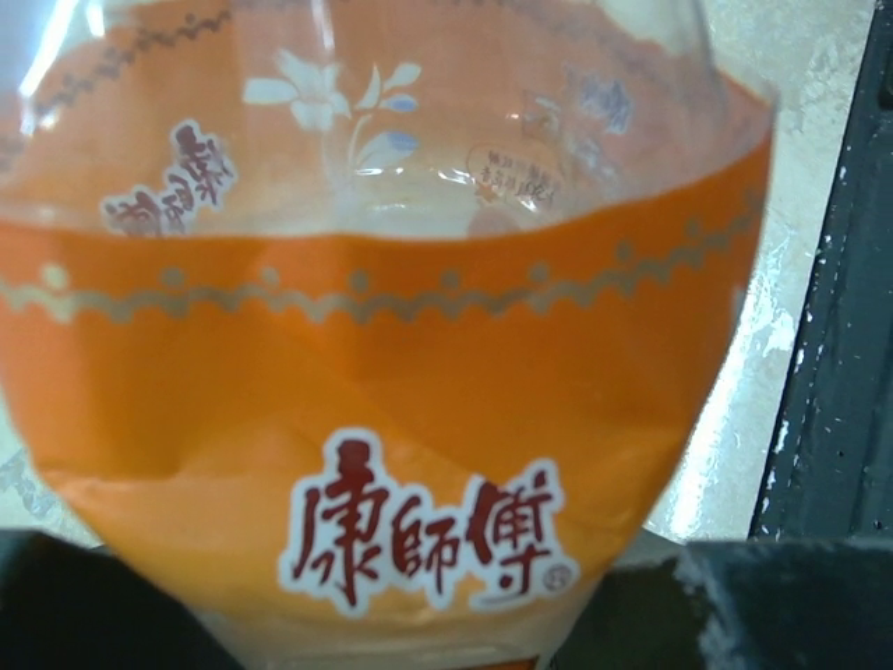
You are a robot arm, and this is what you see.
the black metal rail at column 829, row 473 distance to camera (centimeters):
27
